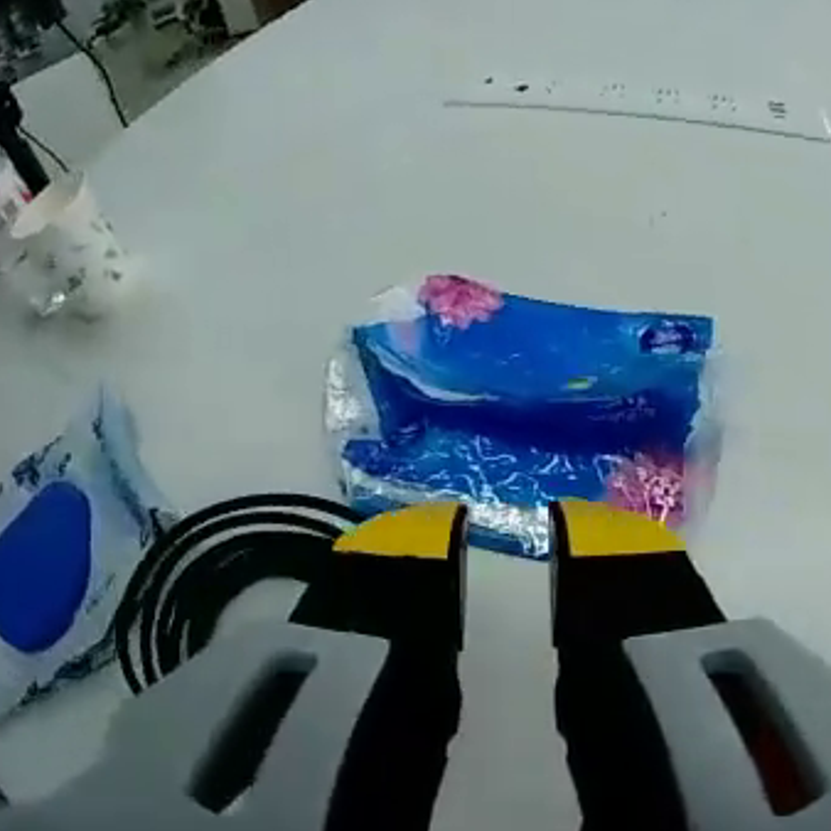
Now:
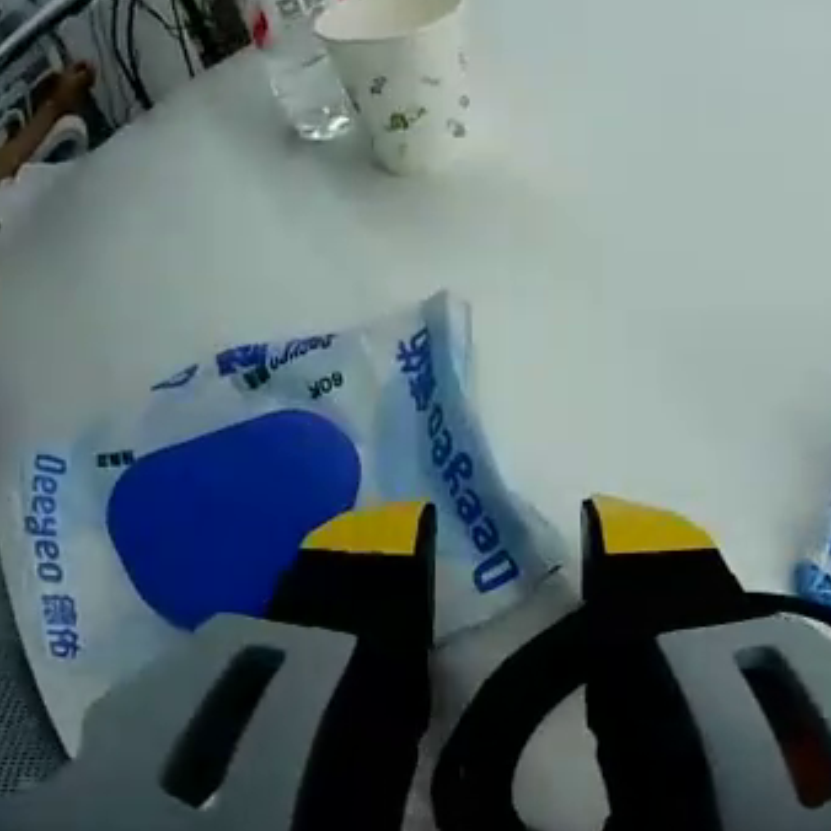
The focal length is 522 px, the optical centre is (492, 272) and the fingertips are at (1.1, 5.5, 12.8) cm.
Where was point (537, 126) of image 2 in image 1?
[174, 252]
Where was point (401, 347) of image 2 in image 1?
[93, 424]
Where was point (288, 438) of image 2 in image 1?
[54, 503]
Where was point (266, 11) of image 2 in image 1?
out of view
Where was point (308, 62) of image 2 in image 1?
[20, 259]
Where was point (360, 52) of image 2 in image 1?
[36, 242]
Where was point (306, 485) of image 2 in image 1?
[68, 530]
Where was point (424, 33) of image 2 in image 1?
[61, 216]
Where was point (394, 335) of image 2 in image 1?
[89, 419]
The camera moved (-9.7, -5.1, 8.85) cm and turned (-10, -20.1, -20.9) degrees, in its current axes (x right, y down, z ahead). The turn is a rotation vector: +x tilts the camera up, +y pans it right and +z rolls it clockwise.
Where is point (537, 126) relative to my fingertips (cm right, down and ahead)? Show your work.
Same point in image 1: (174, 252)
Lens distortion: too large to triangulate
Depth by eye ≈ 26.0 cm
Right of the camera ≈ 2.3 cm
Down from the camera ≈ -7.5 cm
Offset = (right, down, depth) - fingertips = (2.3, -7.5, 26.0) - (1.1, 5.5, 12.8) = (1.2, -13.0, 13.2) cm
Is that point where the fingertips would close? no
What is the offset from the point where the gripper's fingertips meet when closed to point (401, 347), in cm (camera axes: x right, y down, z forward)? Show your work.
Same point in image 1: (93, 424)
Lens distortion: large, but it mostly cancels out here
With the camera's turn undone = (93, 424) rotated by (10, 20.1, 20.9) degrees = (323, 219)
Shift in y = 219 - 347 = -128 px
Pixels from centre = 219 - 272 = -53 px
Depth = (focal length * move down - pixels from centre * move ahead) / shift = (522 * (-5.1) - (-53) * 8.85) / (-128) = (-2662.2 - (-469.05)) / (-128) = -2193.15 / (-128) = 17.1 cm
Right of the camera = (x - centre x) * depth / focal length = (401 - 492) * 17.1 / 522 = -3.0 cm
Down from the camera = (y - centre y) * depth / focal length = (347 - 272) * 17.1 / 522 = 2.5 cm
Offset = (right, down, depth) - fingertips = (-3.0, 2.5, 17.1) - (1.1, 5.5, 12.8) = (-4.1, -3.0, 4.3) cm
Is that point where the fingertips would close? no
